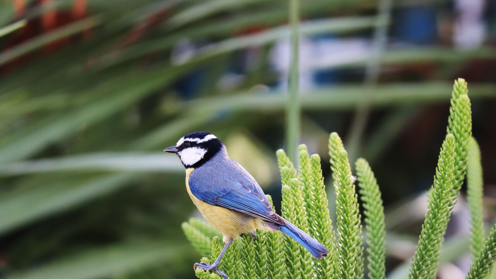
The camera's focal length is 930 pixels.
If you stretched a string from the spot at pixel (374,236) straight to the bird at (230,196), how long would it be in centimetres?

Straight line: 8.7 centimetres.

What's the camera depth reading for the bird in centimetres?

The bird sits about 53.9 centimetres away.

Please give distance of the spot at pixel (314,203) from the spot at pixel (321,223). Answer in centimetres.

approx 1.1 centimetres

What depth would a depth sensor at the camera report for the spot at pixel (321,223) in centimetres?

The camera is 50.2 centimetres from the spot at pixel (321,223).

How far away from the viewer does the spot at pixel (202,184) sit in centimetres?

That's 56.2 centimetres.

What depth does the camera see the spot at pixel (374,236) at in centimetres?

About 54.1 centimetres.

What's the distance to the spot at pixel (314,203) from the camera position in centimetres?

The spot at pixel (314,203) sits about 50.3 centimetres away.

